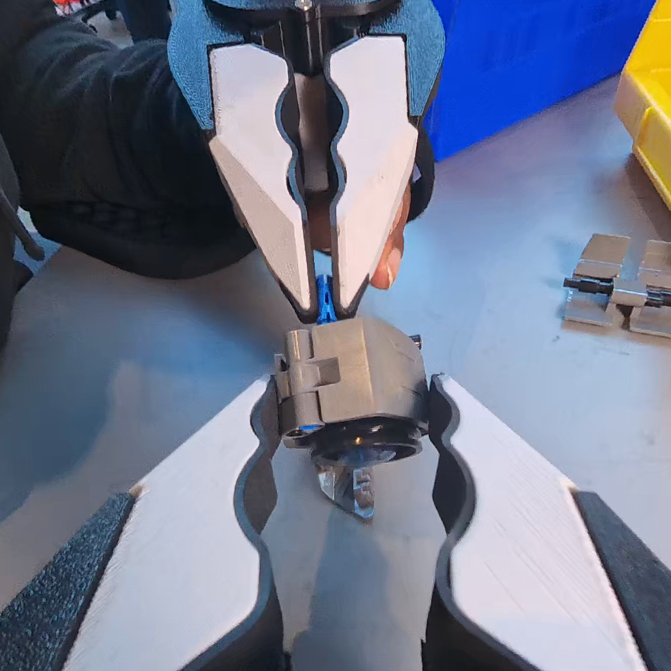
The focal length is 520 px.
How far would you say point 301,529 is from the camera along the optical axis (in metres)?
0.193

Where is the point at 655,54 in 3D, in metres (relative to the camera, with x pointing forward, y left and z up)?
(0.370, -0.212, 0.177)

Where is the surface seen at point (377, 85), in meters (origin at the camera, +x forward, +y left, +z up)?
(0.179, -0.014, 0.075)

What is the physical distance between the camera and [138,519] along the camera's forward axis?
84 mm

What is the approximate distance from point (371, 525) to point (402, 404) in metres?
0.087

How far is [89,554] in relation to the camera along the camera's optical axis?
0.077m

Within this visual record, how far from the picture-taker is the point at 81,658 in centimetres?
6.0

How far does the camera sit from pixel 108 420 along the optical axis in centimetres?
24.8

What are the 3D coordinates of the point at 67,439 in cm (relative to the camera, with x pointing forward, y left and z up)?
(24.1, 12.3, -5.2)

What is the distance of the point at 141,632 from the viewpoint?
0.208 ft

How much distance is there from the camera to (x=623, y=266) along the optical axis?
0.984 feet

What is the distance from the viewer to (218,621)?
6.4cm

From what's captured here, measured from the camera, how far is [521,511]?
0.272ft
